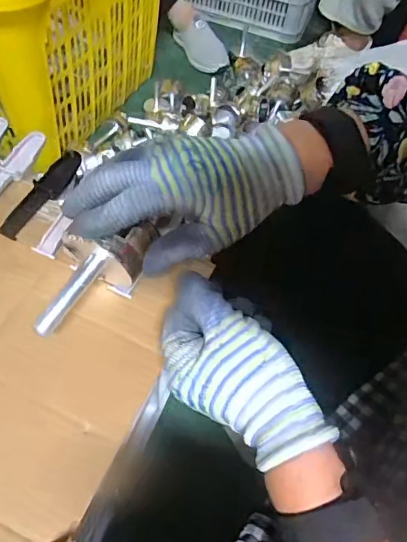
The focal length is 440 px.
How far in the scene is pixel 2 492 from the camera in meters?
0.264

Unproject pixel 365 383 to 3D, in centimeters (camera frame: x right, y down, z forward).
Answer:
(14.7, 10.2, 40.7)

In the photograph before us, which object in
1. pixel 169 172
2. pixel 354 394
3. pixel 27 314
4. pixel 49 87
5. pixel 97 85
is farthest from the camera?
pixel 97 85

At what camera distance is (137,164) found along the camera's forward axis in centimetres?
29.0

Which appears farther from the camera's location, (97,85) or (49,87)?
(97,85)

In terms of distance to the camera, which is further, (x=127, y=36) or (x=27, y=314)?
(x=127, y=36)

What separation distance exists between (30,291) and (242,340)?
17.7cm

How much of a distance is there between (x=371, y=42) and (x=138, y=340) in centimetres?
122.4

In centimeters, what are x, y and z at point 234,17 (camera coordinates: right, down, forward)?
(9.8, -80.9, 139.5)

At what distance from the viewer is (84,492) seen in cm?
26.7

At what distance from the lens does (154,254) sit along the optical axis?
0.308 metres

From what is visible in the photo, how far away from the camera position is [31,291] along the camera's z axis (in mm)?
339

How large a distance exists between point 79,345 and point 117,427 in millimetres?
66

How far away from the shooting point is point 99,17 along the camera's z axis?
0.866m

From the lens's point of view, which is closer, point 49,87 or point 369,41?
point 49,87

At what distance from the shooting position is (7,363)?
0.305 meters

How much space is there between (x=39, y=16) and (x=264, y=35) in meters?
0.938

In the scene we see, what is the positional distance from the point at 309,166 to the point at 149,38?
0.932m

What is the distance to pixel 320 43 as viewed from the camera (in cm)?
118.2

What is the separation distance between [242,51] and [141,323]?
1.090m

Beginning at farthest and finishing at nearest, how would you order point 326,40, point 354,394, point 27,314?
point 326,40, point 354,394, point 27,314

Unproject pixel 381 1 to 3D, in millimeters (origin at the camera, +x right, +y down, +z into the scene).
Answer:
(406, -614, 1011)

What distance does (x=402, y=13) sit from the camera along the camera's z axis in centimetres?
113.4
